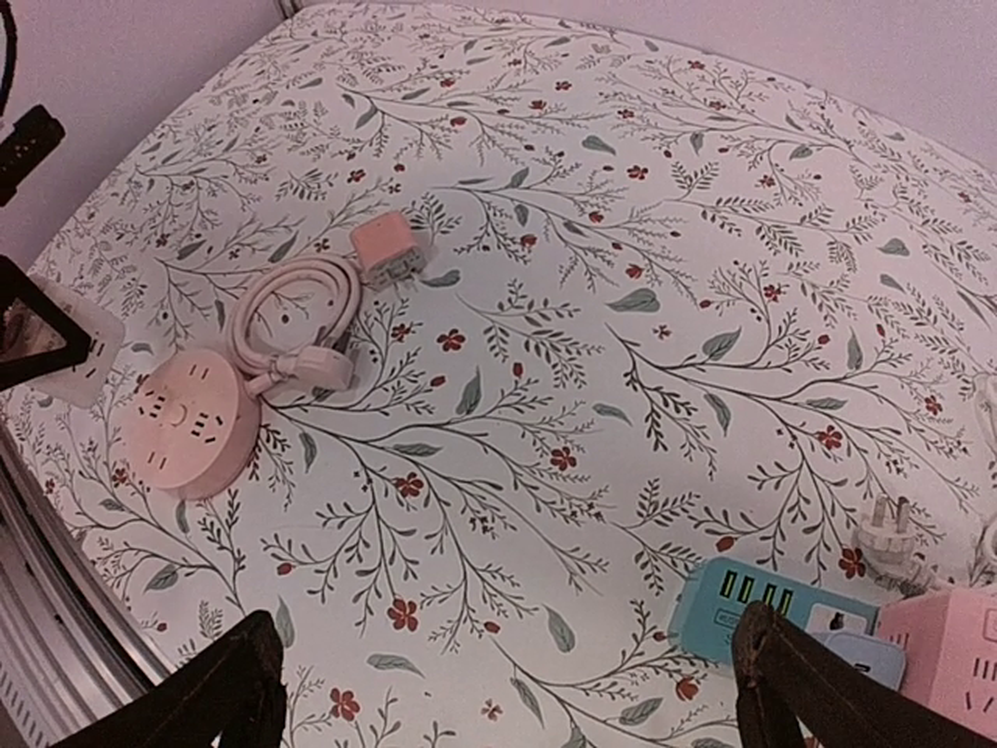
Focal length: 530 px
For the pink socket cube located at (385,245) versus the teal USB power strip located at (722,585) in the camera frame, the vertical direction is up.
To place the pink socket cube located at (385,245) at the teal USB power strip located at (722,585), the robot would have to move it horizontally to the right in the image.
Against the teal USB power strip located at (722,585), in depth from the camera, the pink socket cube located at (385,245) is farther.
